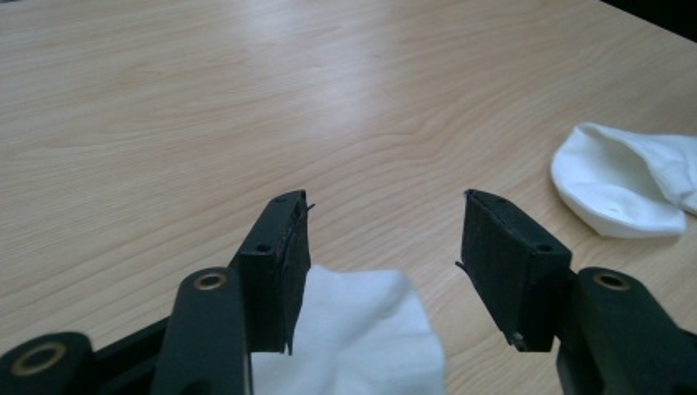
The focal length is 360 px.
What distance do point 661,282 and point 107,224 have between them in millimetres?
306

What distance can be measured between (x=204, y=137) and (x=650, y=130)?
0.333 metres

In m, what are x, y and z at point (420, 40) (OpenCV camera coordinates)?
(0.068, -0.151, 0.341)

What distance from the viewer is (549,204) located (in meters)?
0.222

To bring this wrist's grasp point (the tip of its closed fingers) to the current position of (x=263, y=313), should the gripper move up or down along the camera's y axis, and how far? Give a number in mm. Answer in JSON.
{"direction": "down", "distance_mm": 17}

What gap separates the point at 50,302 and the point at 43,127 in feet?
0.455

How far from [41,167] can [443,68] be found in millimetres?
304

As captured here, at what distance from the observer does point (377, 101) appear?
0.279 m

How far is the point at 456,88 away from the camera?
29.4 centimetres

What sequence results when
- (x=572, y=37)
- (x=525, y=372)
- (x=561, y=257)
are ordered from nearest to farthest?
(x=561, y=257), (x=525, y=372), (x=572, y=37)

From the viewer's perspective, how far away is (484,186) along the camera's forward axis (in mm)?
229

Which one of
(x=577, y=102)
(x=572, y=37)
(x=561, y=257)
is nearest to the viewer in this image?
(x=561, y=257)

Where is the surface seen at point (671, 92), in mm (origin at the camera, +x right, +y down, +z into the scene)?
(278, -90, 305)

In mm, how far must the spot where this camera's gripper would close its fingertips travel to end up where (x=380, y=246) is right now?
87

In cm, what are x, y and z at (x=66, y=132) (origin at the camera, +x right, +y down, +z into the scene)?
(-19.3, -4.5, 24.1)

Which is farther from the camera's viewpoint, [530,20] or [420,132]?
[530,20]

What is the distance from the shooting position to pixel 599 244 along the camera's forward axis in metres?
0.205

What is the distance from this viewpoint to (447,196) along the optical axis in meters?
0.222

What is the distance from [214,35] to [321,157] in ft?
0.609

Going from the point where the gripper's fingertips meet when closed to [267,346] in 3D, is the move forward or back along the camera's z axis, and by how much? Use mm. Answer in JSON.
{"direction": "back", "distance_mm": 38}

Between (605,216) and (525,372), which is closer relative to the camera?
(525,372)

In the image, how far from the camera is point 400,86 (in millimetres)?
293

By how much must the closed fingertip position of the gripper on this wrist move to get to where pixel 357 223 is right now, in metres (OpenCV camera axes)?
(-0.005, 0.007, 0.093)

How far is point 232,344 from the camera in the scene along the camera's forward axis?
0.052 m

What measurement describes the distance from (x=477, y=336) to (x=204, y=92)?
0.822ft

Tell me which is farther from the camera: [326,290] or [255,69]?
[255,69]

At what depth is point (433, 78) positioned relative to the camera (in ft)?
0.990
